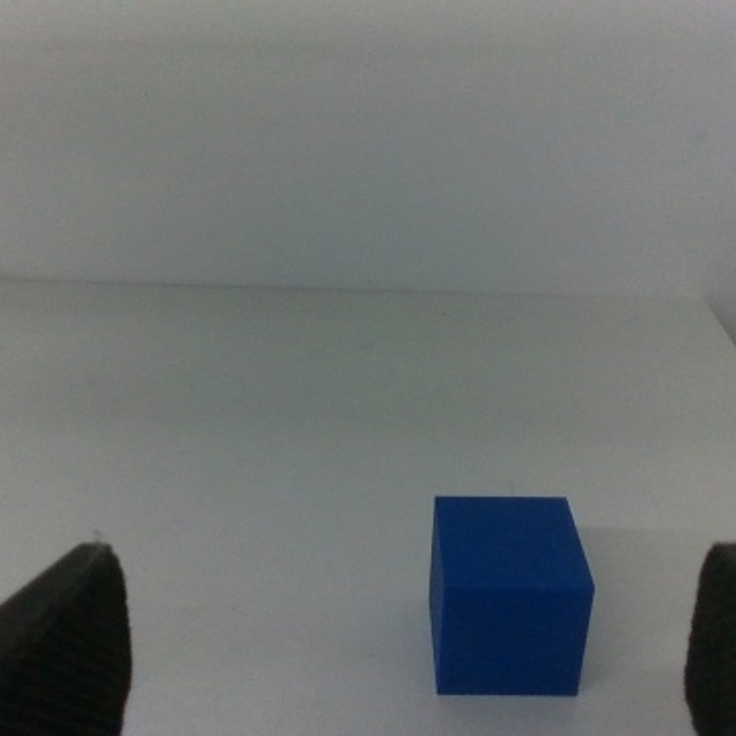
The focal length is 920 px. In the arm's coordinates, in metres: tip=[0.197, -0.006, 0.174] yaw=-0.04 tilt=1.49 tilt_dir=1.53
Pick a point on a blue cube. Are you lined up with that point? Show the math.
Blue cube: at (510, 565)
Going straight down, the gripper lands: below the picture
Offset right in the picture ≈ 0.046 m
Offset up in the picture ≈ 0.163 m
Picture right, in the arm's axes = (cos(yaw), sin(yaw)) = (cos(-0.04), sin(-0.04)) = (0.999, -0.040)
Picture up, in the arm's axes = (-sin(yaw), cos(yaw)) = (0.040, 0.999)
Move = offset right × picture right + offset up × picture up = 0.046 × (0.999, -0.040) + 0.163 × (0.040, 0.999) = (0.052, 0.161) m
Target = tip + move = (0.197, -0.006) + (0.052, 0.161) = (0.249, 0.155) m
Length of the move = √(0.052² + 0.161²) = 0.169 m
Lined up (within 0.02 m)? 0.169 ≥ 0.02, so no
